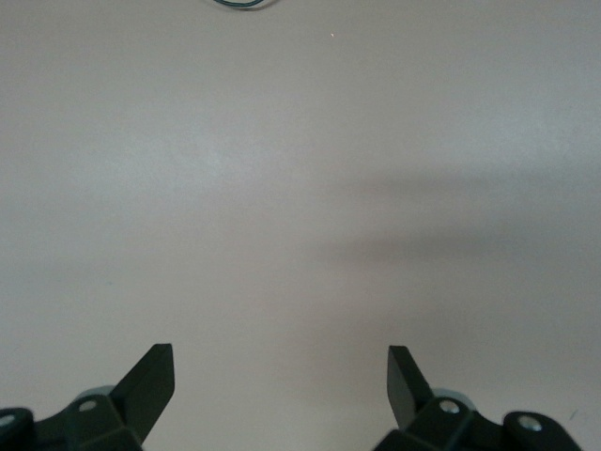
Pixel <140, 254> is at a depth of 56.4 centimetres.
The estimated distance from pixel <140, 254> to pixel <141, 311> is 9.4 centimetres.
From the viewpoint of this photo, pixel <379, 396> is 62.4 centimetres away.
The camera sees pixel <141, 311> at a depth of 57.9 centimetres.
The distance from the camera to pixel <268, 325> comes out to 57.4 centimetres.
The range from the camera to pixel <123, 274> is 57.1 centimetres.
From pixel <200, 109> to pixel <38, 46> it is 25.3 centimetres.
